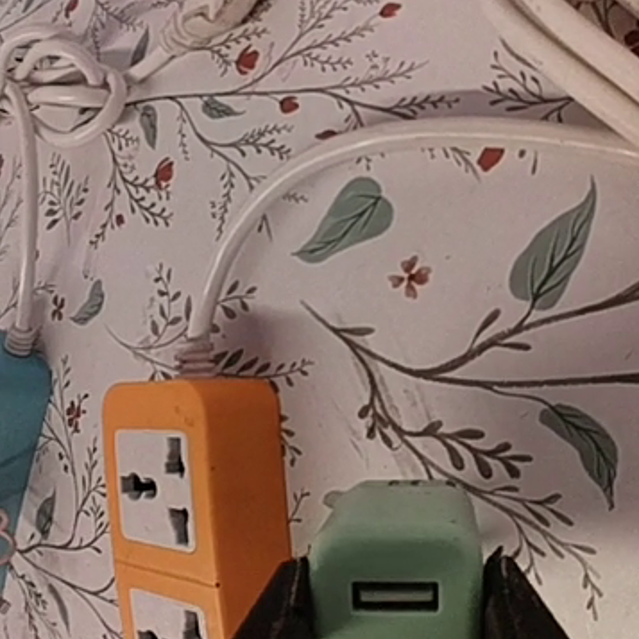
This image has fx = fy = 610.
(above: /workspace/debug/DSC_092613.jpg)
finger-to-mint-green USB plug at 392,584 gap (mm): 16
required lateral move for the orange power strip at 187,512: left
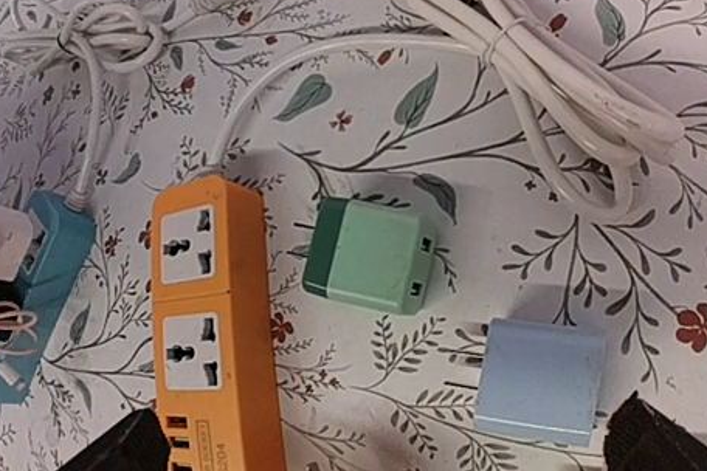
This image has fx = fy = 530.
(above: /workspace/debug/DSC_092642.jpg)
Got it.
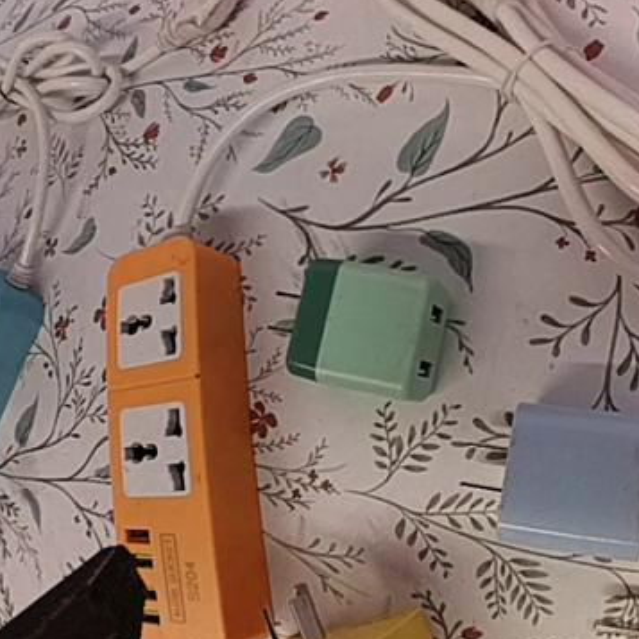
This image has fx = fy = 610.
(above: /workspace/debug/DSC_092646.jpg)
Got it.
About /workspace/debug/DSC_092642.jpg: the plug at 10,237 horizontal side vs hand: left
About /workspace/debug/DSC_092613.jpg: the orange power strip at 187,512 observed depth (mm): 153
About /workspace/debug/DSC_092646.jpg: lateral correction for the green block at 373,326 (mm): 6 to the left
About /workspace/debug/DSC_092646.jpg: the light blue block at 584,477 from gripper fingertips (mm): 79
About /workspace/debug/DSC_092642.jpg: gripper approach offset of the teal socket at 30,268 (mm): 163
